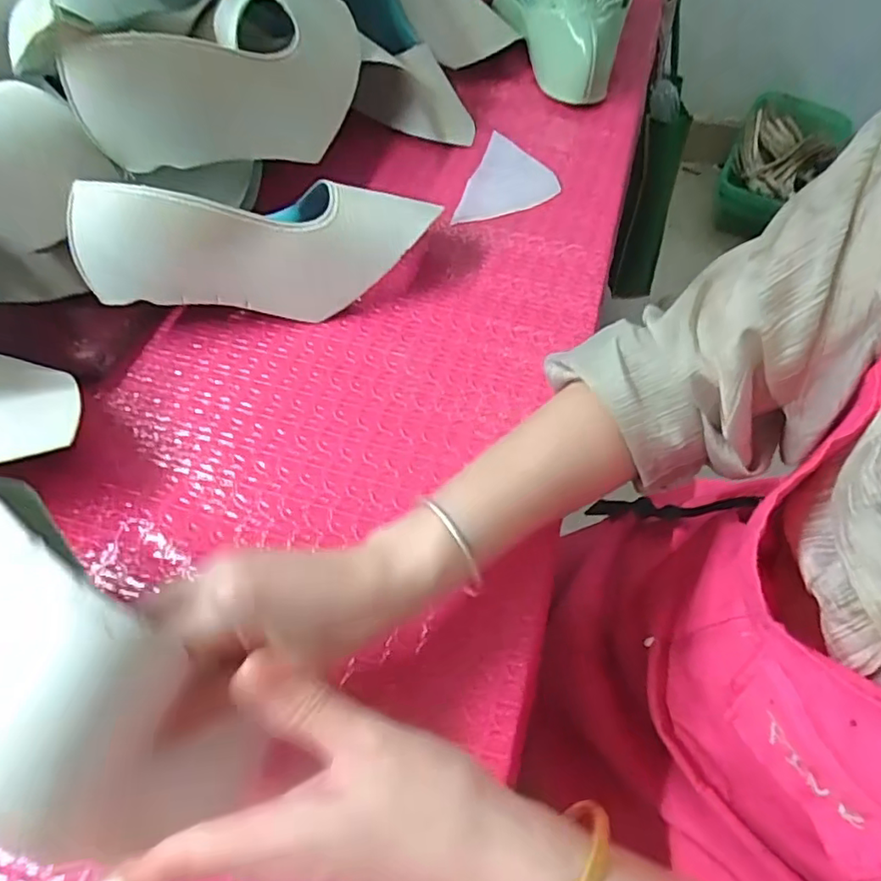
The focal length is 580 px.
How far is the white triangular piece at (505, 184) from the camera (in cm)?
53.6
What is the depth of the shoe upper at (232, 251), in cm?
42.3
